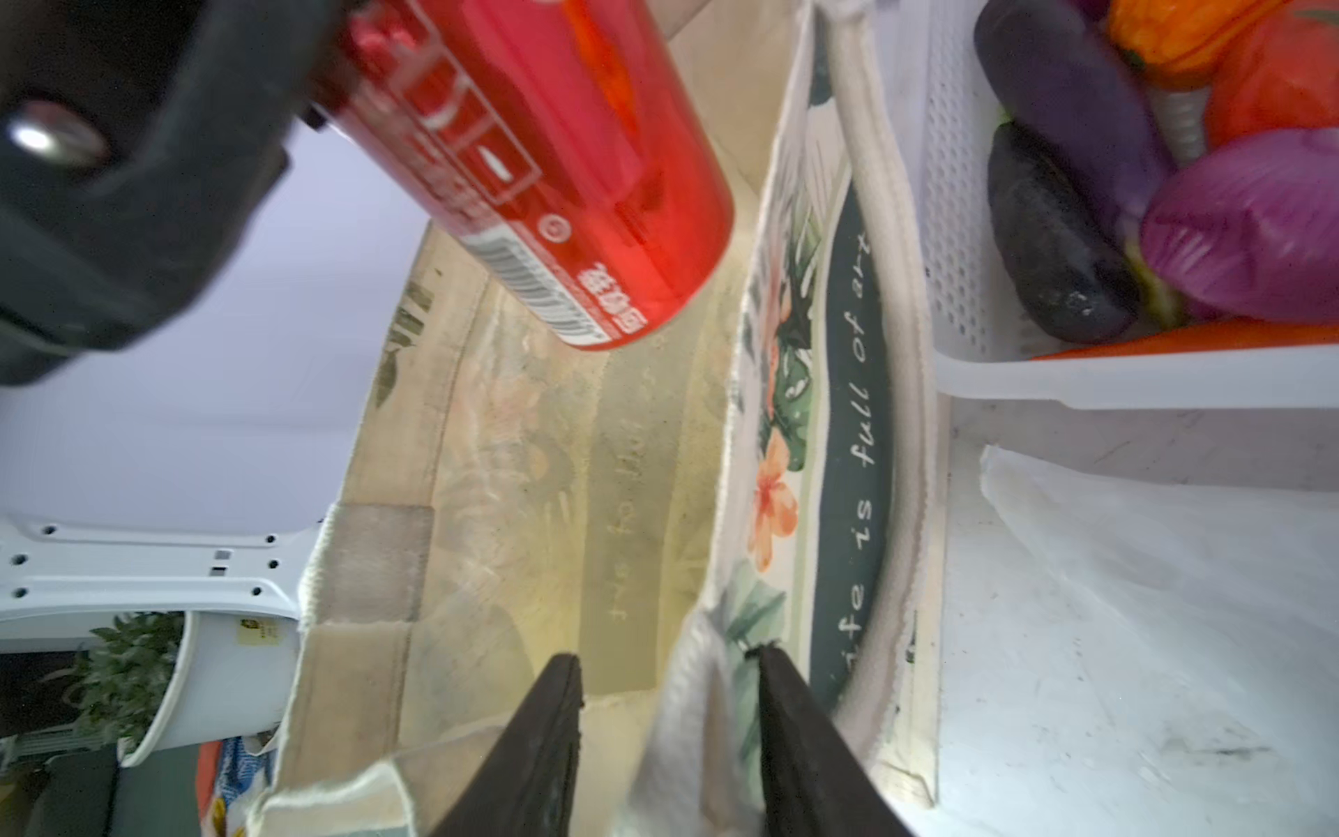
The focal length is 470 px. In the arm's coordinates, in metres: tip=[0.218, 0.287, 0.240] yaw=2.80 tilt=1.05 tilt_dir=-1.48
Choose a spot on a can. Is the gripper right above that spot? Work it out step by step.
Can: pixel (551, 159)
Spot straight below the gripper: (892, 648)
Offset right in the picture ≈ 0.013 m (measured in the arm's xy plane; from this camera angle, the point appears left of the landing spot)
Offset up in the picture ≈ 0.079 m
Picture right, in the arm's axes = (cos(yaw), sin(yaw)) = (cos(2.80), sin(2.80)) = (-0.942, 0.335)
Picture up, in the arm's axes = (-sin(yaw), cos(yaw)) = (-0.335, -0.942)
Move = offset right × picture right + offset up × picture up = 0.013 × (-0.942, 0.335) + 0.079 × (-0.335, -0.942) = (-0.039, -0.070) m
Goal = tip + move = (0.218, 0.287) + (-0.039, -0.070) = (0.179, 0.217) m
Length of the move = √((-0.039)² + (-0.070)²) = 0.080 m
Lined up (within 0.02 m)? 0.080 ≥ 0.02, so no
